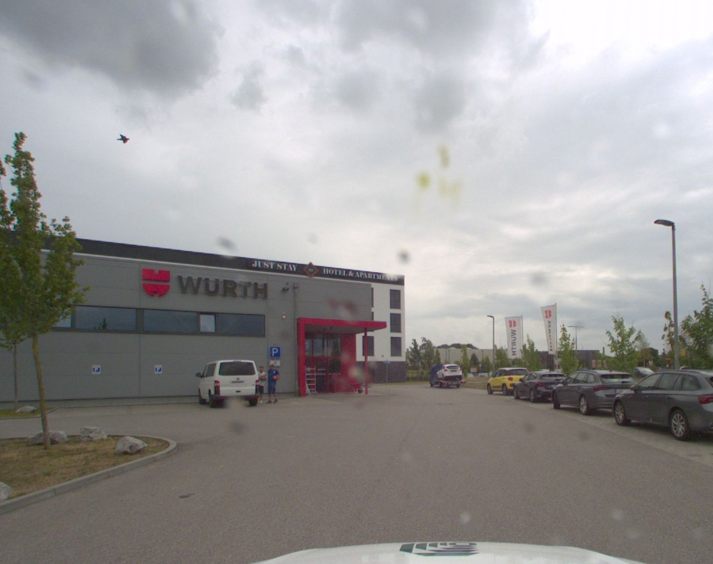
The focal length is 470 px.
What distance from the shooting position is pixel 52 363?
2278 cm

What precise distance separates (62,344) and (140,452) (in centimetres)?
1673

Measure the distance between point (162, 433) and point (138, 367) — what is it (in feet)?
41.6

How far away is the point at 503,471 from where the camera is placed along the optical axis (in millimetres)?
6241

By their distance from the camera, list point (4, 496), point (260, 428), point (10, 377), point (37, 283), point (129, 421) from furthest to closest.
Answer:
1. point (10, 377)
2. point (129, 421)
3. point (260, 428)
4. point (37, 283)
5. point (4, 496)

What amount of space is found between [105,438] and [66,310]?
9.56ft

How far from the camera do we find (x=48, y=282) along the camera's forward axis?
9946mm

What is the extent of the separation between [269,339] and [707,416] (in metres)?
21.9

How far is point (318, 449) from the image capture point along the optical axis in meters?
8.90

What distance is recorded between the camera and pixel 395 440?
9.84 meters

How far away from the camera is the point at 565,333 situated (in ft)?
105

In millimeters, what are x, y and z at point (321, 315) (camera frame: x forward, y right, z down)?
(28039, -1881, 2000)

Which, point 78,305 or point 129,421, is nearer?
point 78,305

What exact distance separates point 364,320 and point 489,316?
526 inches

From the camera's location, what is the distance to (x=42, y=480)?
717 cm

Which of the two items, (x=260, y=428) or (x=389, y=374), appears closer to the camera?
(x=260, y=428)

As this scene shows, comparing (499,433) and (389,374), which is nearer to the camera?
(499,433)

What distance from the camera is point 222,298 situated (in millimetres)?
26083

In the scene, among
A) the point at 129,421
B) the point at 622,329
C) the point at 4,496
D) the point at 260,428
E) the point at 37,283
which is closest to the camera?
the point at 4,496

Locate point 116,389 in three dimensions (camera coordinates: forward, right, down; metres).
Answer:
(23.38, -10.90, 5.05)

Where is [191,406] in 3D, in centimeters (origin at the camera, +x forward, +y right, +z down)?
(2207, -730, 560)

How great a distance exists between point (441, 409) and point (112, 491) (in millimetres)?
13101

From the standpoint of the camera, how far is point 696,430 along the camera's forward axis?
27.3 ft
